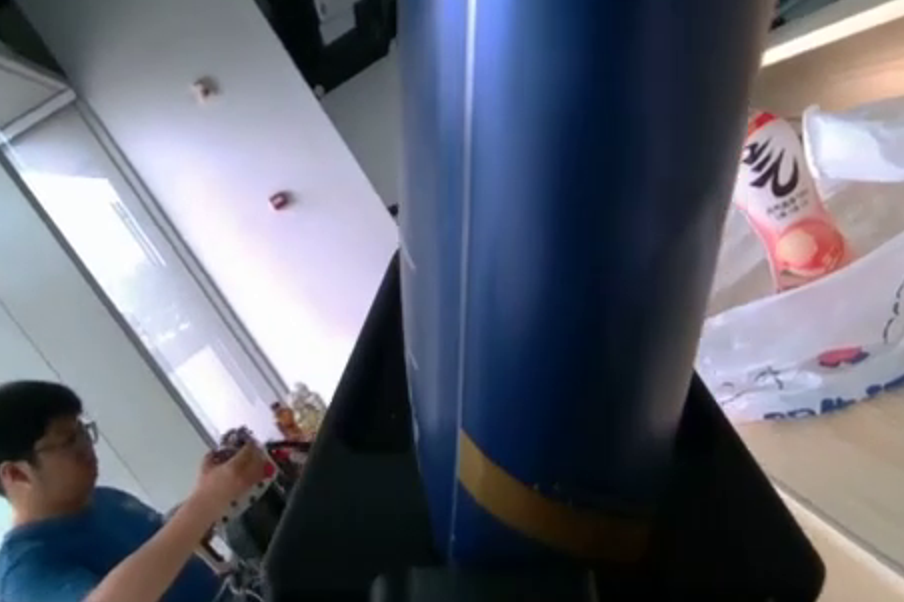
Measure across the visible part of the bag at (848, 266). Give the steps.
True size ≈ 23.2 cm
Edges: (806, 414), (897, 99)
Apparent size = sqrt((897 - 806)^2 + (414 - 99)^2) = 328 px
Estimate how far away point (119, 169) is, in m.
3.69
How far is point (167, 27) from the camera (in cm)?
363.8
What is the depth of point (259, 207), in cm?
382.2
